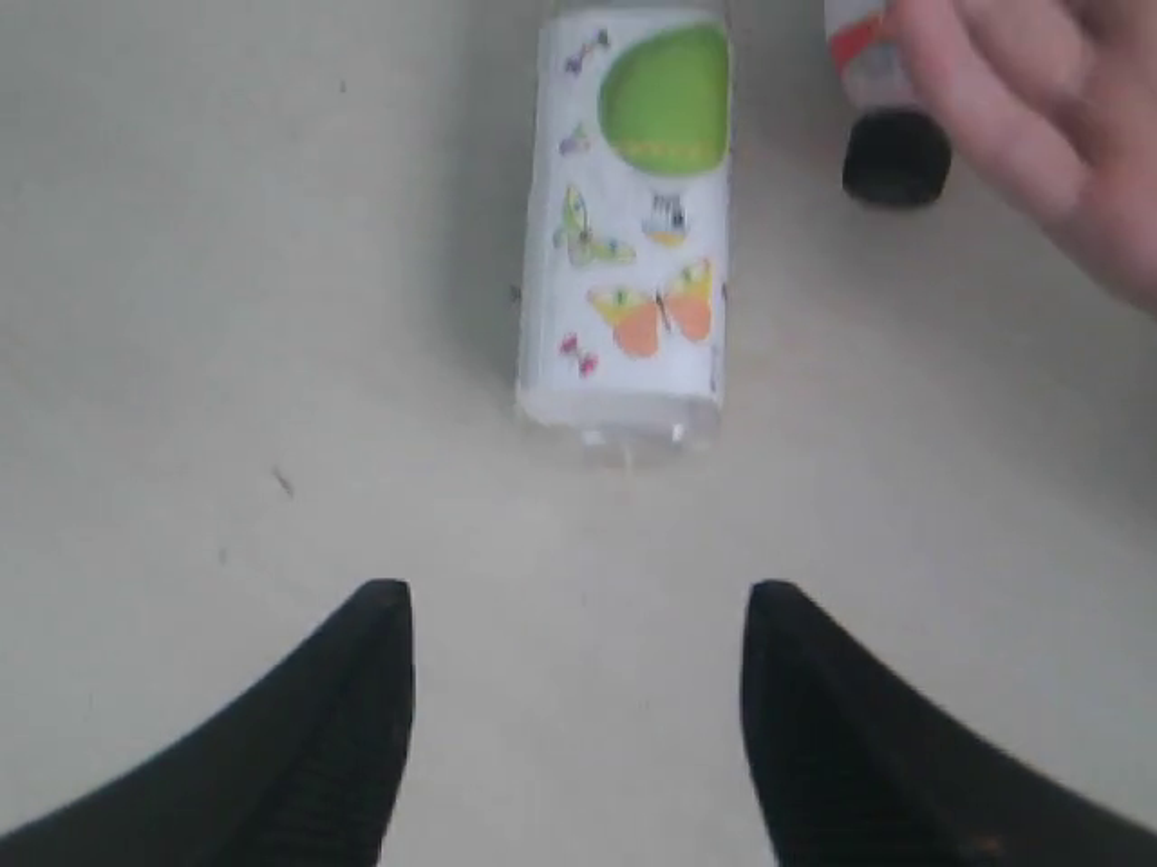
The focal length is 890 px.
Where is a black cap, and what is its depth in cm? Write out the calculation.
Position in the image: (897, 163)
Edges: (897, 109), (897, 206)
Size in pixels = 206 - 109 = 97 px
True size: about 2.8 cm
Distance from the camera = focal length * true size / size in pixels = 890 * 2.8 / 97 = 25.7 cm
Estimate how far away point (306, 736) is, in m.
0.079
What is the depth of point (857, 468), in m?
0.294
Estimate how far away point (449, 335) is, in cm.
32.3
